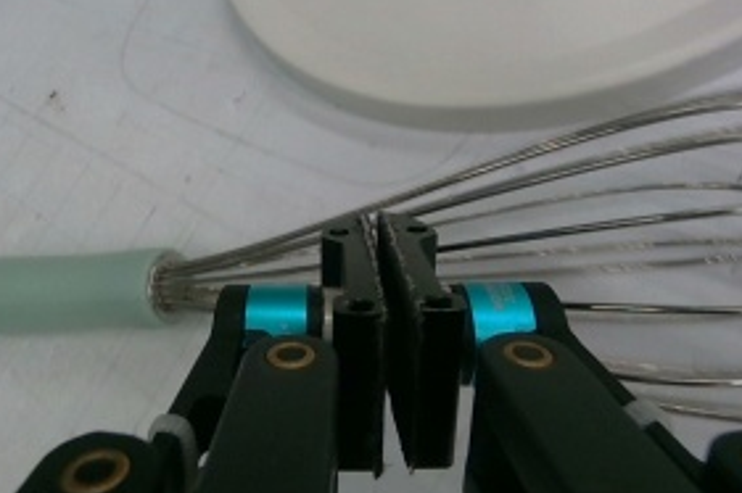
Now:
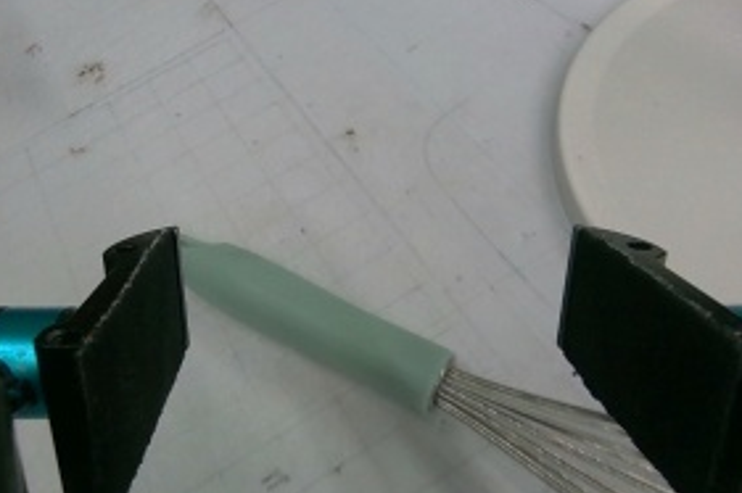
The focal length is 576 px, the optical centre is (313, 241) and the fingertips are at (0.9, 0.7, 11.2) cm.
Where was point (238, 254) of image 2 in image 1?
out of view
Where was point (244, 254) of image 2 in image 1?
out of view
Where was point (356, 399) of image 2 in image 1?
[130, 350]
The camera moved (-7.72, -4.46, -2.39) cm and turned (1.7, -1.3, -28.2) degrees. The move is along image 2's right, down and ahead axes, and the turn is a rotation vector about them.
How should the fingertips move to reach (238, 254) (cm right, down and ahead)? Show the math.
In image 1: out of view, so can't triangulate
Estimated depth ≈ 22.6 cm
Right of the camera = (x − centre x) × depth / focal length = (238 − 313) × 22.6 / 576 = -2.9 cm
Down from the camera = (y − centre y) × depth / focal length = (254 − 241) × 22.6 / 576 = 0.5 cm
Offset = (right, down, depth) − fingertips = (-2.9, 0.5, 22.6) − (0.9, 0.7, 11.2) = (-3.8, -0.2, 11.4) cm
Would the fingertips close on that exact spot? no
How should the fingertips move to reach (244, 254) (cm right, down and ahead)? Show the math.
In image 1: out of view, so can't triangulate
Estimated depth ≈ 22.6 cm
Right of the camera = (x − centre x) × depth / focal length = (244 − 313) × 22.6 / 576 = -2.7 cm
Down from the camera = (y − centre y) × depth / focal length = (254 − 241) × 22.6 / 576 = 0.5 cm
Offset = (right, down, depth) − fingertips = (-2.7, 0.5, 22.6) − (0.9, 0.7, 11.2) = (-3.6, -0.2, 11.4) cm
Would the fingertips close on that exact spot? no
